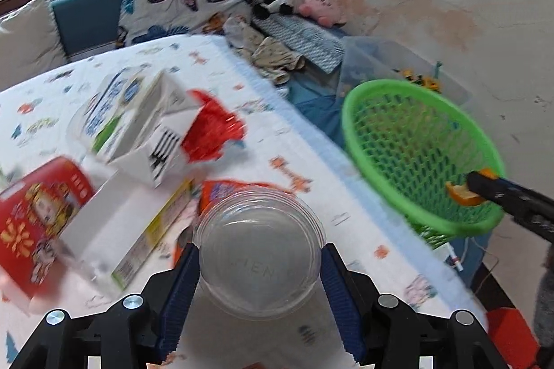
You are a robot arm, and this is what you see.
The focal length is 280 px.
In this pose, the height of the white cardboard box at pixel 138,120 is 12.1 centimeters.
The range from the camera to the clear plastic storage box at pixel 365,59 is 73.6 centimeters.
